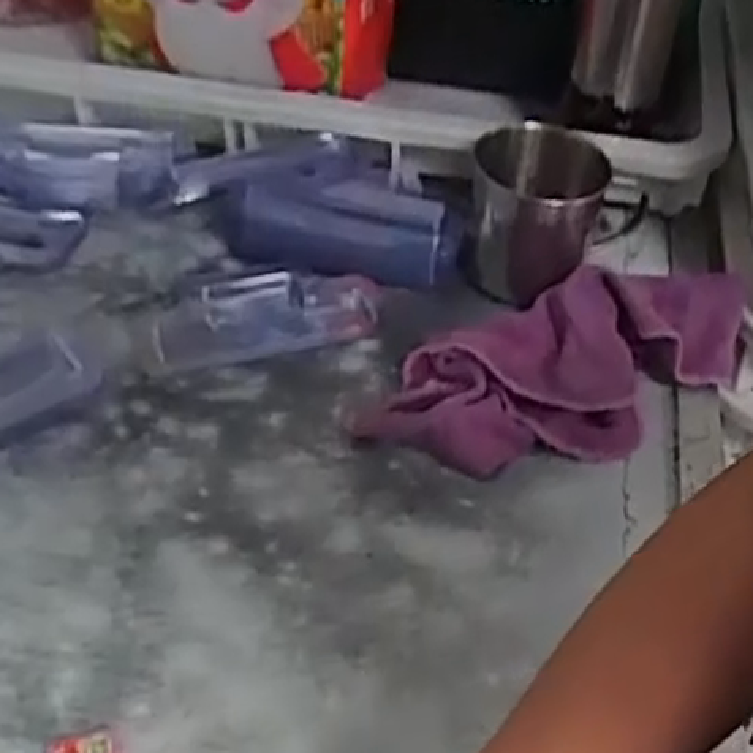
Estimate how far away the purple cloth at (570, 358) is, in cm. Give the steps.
Edge pixels: (389, 441), (730, 274)
True size ≈ 21.1 cm
Size in the image = √((730 - 389)² + (441 - 274)²) = 380 px
Focal length ≈ 1140 px
Distance from the camera = focal length · true size / size in the image = 1140 · 21.1 / 380 = 63.3 cm
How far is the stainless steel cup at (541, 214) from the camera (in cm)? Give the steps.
Edge pixels: (524, 122), (524, 307)
True size ≈ 11.2 cm
Size in the image = 307 - 122 = 185 px
Distance from the camera = focal length · true size / size in the image = 1140 · 11.2 / 185 = 69.0 cm
